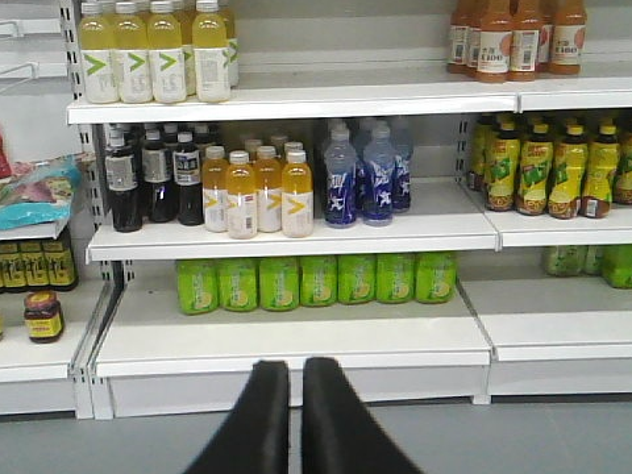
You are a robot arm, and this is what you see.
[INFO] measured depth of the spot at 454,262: 1.62 m.
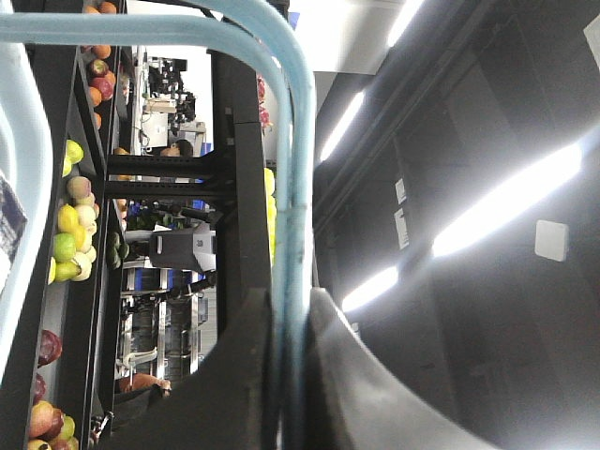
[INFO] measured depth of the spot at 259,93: 1.85 m.
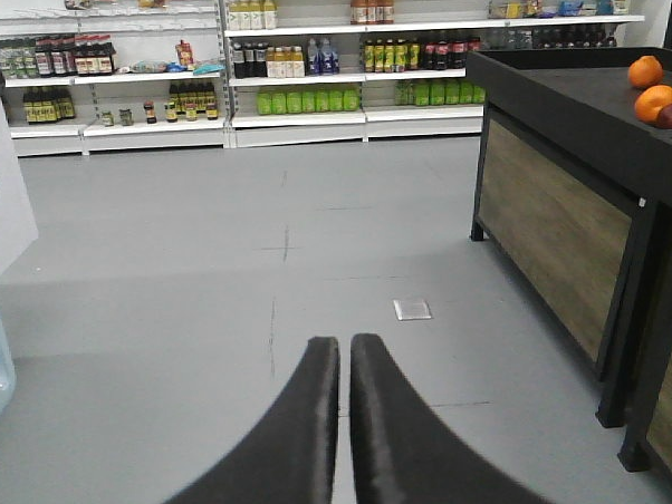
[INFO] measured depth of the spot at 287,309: 1.92 m.
